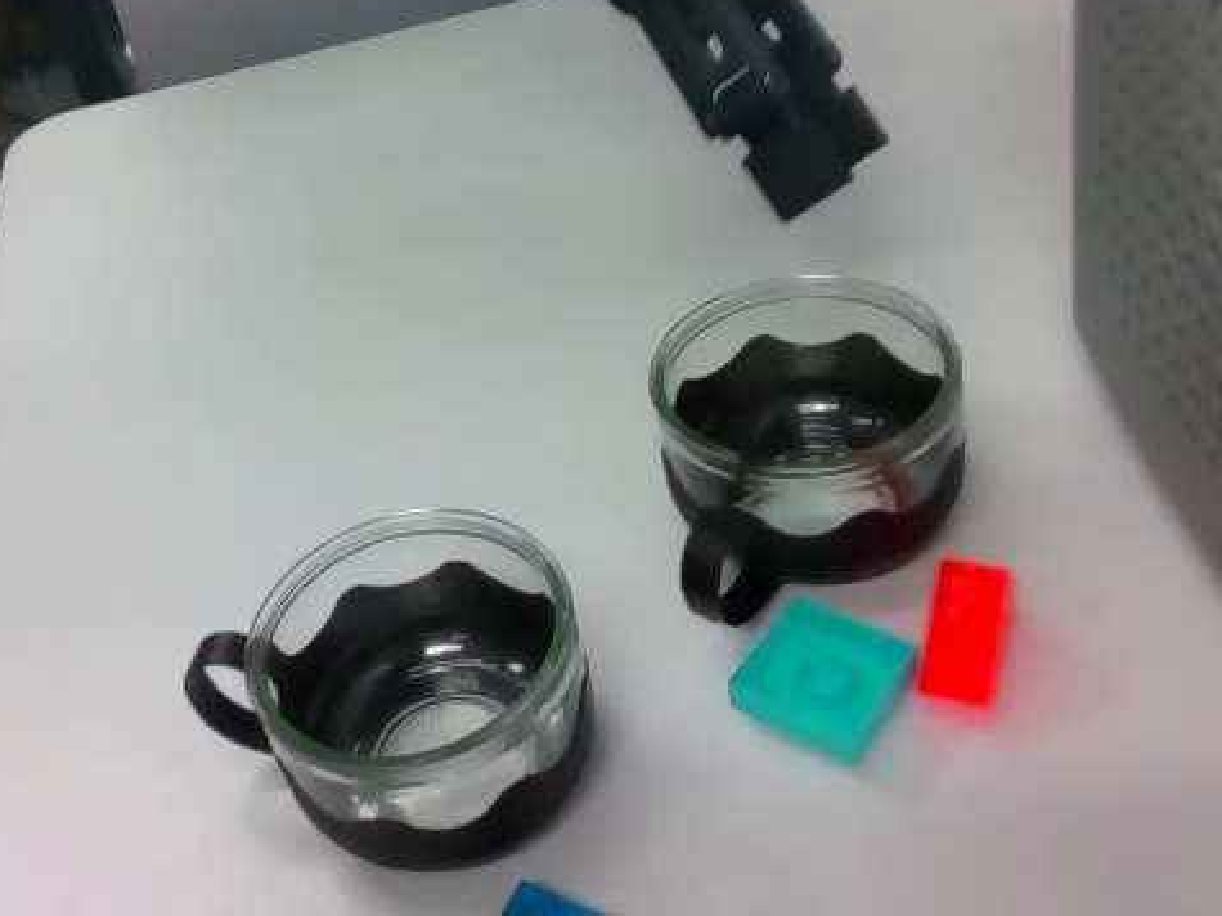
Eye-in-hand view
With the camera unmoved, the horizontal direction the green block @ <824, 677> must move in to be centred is left.
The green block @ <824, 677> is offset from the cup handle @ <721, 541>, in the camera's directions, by 2.0 centimeters right, 2.8 centimeters down and 1.6 centimeters back.
